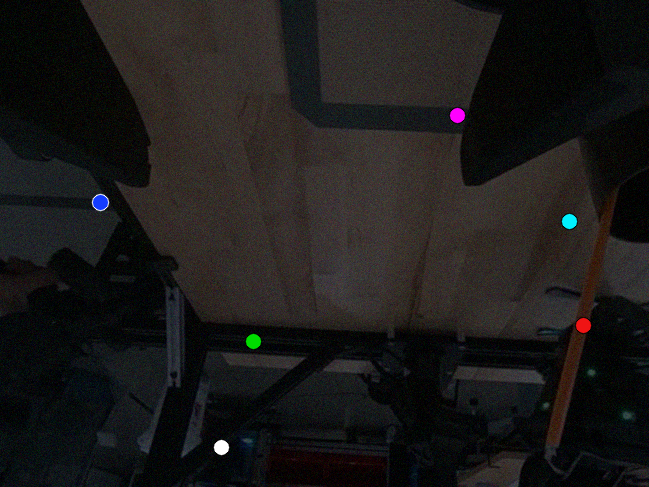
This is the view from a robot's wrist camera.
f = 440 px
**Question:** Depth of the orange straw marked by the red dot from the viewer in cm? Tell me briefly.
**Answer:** About 21.8 cm from the camera.

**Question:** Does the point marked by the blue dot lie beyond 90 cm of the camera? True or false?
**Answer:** True.

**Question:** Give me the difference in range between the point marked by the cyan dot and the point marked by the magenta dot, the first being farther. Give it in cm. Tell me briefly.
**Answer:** Close to 9.0 cm.

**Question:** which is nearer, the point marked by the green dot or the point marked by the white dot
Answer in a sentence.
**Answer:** The point marked by the white dot is closer to the camera.

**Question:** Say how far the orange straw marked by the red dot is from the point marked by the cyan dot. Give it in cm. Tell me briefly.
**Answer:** ~27.0 cm

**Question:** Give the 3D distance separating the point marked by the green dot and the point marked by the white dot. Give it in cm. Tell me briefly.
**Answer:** Straight line: 17.0 cm.

